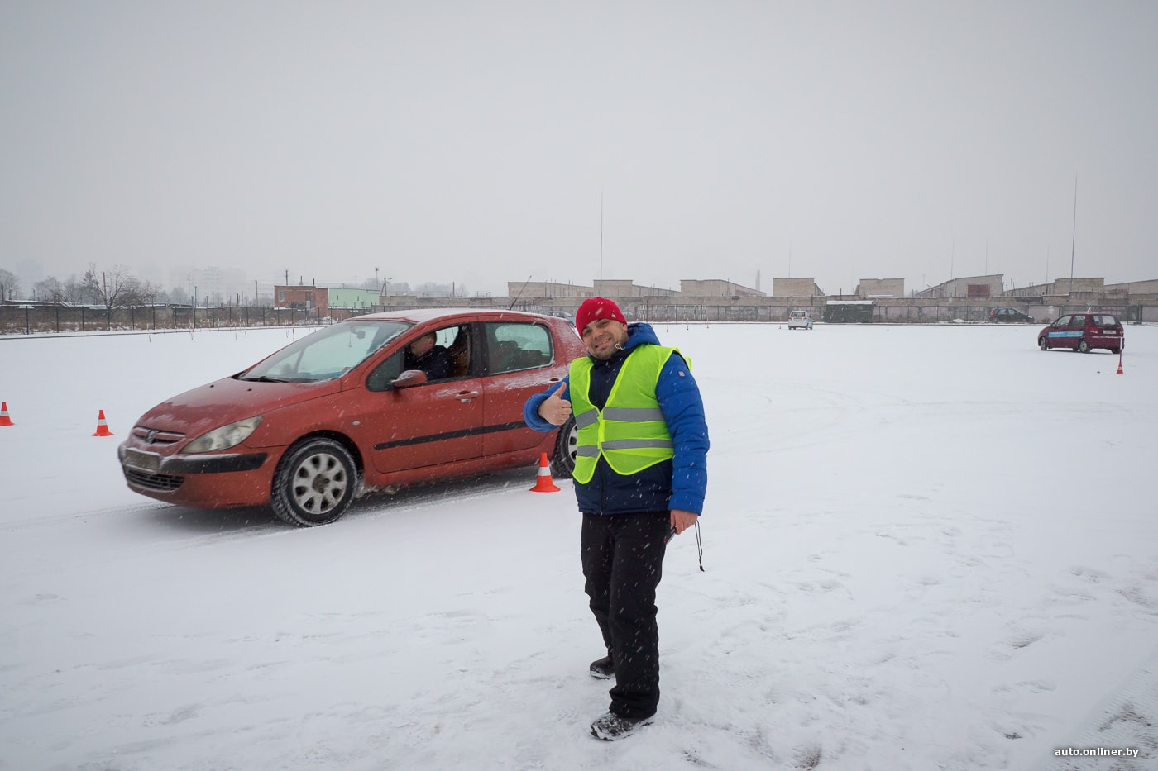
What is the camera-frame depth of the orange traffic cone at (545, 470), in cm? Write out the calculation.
Opposite edges: (545, 452), (545, 492)
True span across the view ~ 38.5 cm
Span in the image = 492 - 452 = 40 px
Focal length ~ 730 px
Distance = focal length * true span / span in the image = 730 * 38.5 / 40 = 702.6 cm
